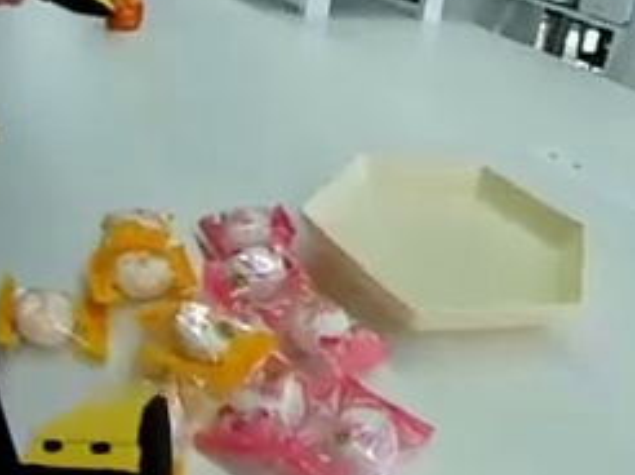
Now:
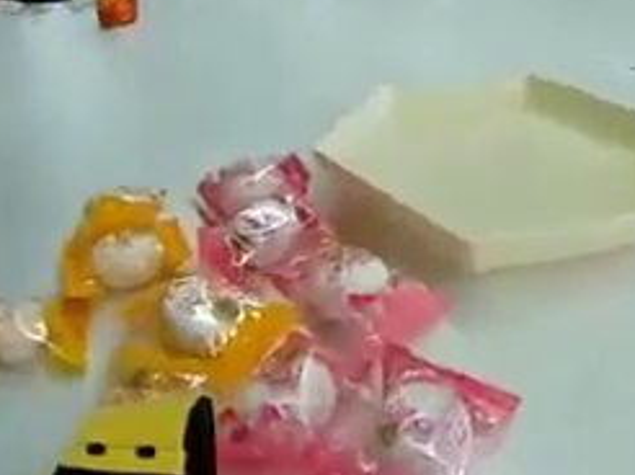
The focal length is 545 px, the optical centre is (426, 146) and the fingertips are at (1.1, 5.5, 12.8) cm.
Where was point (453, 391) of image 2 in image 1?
[388, 417]
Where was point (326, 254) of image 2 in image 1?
[305, 301]
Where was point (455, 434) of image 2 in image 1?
[386, 446]
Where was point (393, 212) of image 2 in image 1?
[358, 277]
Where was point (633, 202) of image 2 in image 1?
[547, 295]
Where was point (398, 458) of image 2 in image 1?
[346, 455]
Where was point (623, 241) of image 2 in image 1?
[534, 322]
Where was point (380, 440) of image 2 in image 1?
[335, 441]
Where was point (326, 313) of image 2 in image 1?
[301, 346]
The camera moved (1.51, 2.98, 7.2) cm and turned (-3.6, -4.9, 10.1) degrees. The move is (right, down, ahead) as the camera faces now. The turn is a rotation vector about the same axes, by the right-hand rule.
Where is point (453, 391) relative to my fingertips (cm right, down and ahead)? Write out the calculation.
In image 1: (388, 417)
Lens distortion: large, but it has little effect on this depth
Without the rotation = (388, 417) rotated by (3.6, 4.9, -10.1) degrees = (479, 374)
Disparity in x = 479 - 453 = 26 px
Pixels from centre = 479 - 426 = 53 px
Depth = (focal length · move right - pixels from centre · move ahead) / disparity = (545 · 1.51 - 53 · 7.2) / 26 = (822.95 - 381.6) / 26 = 441.35 / 26 = 17.0 cm
Right of the camera ≈ 0.9 cm
Down from the camera ≈ 8.3 cm
Offset = (right, down, depth) - fingertips = (0.9, 8.3, 17.0) - (1.1, 5.5, 12.8) = (-0.2, 2.8, 4.2) cm
Would the fingertips close on that exact spot? no
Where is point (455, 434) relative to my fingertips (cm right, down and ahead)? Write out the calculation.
In image 1: (386, 446)
Lens distortion: too large to triangulate
Depth by eye ≈ 15.3 cm
Right of the camera ≈ 0.9 cm
Down from the camera ≈ 9.0 cm
Offset = (right, down, depth) - fingertips = (0.9, 9.0, 15.3) - (1.1, 5.5, 12.8) = (-0.2, 3.5, 2.5) cm
Would the fingertips close on that exact spot? no
